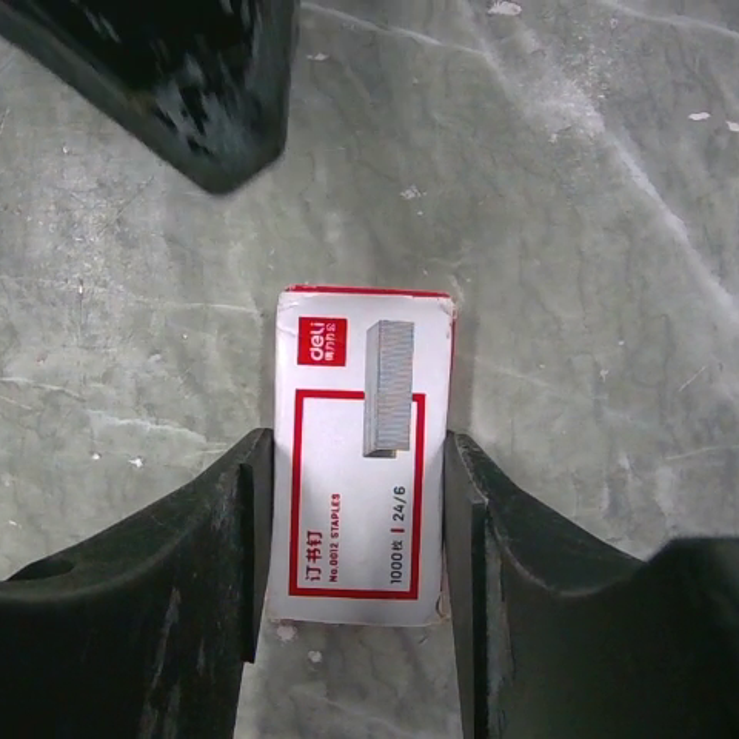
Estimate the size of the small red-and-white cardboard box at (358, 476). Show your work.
True size ≈ 7.0 cm
Edge pixels: (351, 622), (367, 290)
Size in pixels = sqrt((367 - 351)^2 + (622 - 290)^2) = 332 px
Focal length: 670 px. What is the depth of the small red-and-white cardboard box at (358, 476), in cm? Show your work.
Depth = focal length * true size / size in pixels = 670 * 7.0 / 332 = 14.1 cm
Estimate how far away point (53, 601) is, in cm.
5.5
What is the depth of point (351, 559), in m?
0.140
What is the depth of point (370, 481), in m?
0.140
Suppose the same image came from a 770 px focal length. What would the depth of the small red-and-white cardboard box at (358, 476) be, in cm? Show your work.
Depth = focal length * true size / size in pixels = 770 * 7.0 / 332 = 16.2 cm
